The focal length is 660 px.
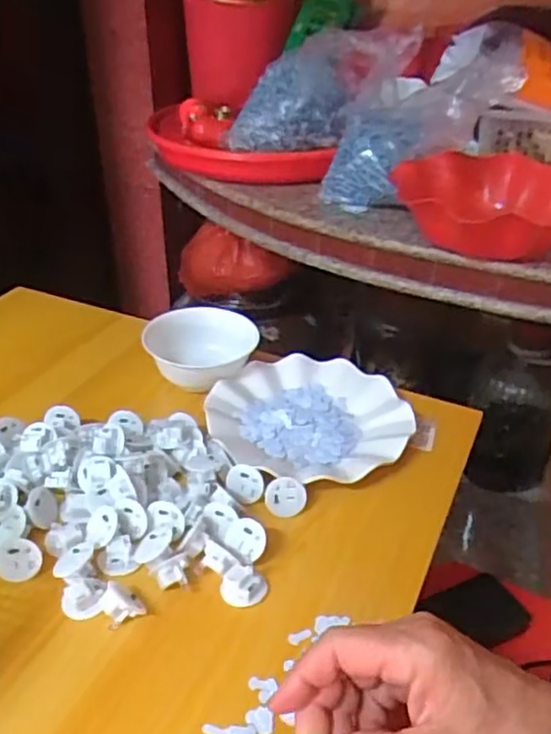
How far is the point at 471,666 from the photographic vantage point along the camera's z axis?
283 mm

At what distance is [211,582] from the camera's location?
47.9 centimetres

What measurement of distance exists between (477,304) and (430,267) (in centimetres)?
6.8

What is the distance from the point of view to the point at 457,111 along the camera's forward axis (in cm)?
75.5

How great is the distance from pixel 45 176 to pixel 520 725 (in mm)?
1101

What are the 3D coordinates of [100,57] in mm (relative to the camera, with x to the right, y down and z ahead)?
(-265, -468, 1038)

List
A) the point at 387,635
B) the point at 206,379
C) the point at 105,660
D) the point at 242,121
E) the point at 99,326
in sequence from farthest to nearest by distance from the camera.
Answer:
the point at 242,121, the point at 99,326, the point at 206,379, the point at 105,660, the point at 387,635

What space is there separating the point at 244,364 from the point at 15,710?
1.189 feet

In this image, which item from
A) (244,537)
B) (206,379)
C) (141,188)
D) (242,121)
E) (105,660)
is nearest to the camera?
(105,660)

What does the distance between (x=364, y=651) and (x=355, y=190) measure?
0.669m

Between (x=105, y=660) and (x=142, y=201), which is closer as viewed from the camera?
(x=105, y=660)

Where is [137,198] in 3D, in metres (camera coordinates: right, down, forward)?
(-0.249, -0.301, 1.214)

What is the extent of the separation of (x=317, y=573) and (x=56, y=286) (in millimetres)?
992

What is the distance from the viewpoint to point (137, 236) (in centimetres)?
126.9

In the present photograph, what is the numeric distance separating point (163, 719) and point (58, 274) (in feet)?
3.402

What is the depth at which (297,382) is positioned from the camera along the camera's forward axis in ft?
2.232

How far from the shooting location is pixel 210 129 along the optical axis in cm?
96.4

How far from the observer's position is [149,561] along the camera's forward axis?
474 mm

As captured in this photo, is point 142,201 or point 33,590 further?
point 142,201

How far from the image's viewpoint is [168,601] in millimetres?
462

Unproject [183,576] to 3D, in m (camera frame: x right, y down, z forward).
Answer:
(-0.066, 0.150, 0.466)

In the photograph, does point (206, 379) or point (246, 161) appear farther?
point (246, 161)

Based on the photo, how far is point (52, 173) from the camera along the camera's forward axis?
113.9 cm
